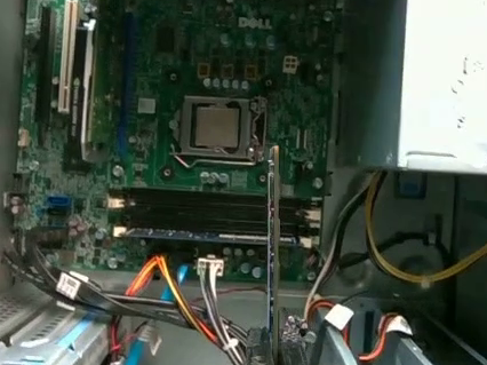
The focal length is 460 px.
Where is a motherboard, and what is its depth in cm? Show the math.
Pixel: (161, 88)
Edges: (21, 103), (331, 133)
Apparent span = sqrt((331 - 21)**2 + (133 - 103)**2) = 311 px
Real span ~ 24.6 cm
Depth = focal length * real span / apparent span = 460 * 24.6 / 311 = 36.4 cm
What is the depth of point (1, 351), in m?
0.24
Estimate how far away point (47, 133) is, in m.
0.36
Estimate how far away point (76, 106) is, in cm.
28.7
